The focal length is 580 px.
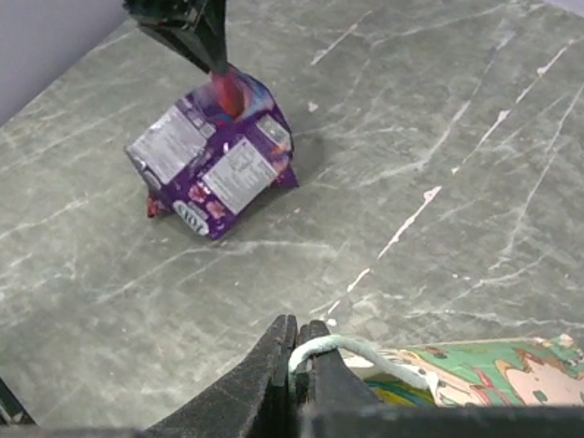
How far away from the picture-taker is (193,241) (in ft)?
1.997

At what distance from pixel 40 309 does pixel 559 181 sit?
541 millimetres

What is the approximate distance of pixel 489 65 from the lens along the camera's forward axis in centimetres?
63.7

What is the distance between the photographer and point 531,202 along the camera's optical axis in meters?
0.544

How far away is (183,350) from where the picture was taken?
21.65 inches

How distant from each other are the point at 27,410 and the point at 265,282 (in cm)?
26.1

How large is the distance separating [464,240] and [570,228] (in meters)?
0.097

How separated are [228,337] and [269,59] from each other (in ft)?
1.153

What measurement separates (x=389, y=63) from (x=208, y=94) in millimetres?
218

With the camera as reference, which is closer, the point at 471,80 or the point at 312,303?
the point at 312,303

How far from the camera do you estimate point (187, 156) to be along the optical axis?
59.7cm

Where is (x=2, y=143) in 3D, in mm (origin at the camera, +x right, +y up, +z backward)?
(-363, 94, -749)

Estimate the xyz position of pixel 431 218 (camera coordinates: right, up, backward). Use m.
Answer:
(0.137, 0.000, -0.560)

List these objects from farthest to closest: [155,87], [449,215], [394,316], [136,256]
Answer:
[155,87] → [136,256] → [449,215] → [394,316]

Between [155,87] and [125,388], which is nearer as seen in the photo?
[125,388]

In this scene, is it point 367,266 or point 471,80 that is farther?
point 471,80

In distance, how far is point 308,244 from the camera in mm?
577

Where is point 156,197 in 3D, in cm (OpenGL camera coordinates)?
(-14.2, 2.2, -62.3)

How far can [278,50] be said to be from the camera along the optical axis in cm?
72.1

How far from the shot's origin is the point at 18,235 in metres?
0.668

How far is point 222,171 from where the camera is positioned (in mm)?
598

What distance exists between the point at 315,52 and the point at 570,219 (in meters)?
0.354

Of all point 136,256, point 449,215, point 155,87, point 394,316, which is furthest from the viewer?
point 155,87
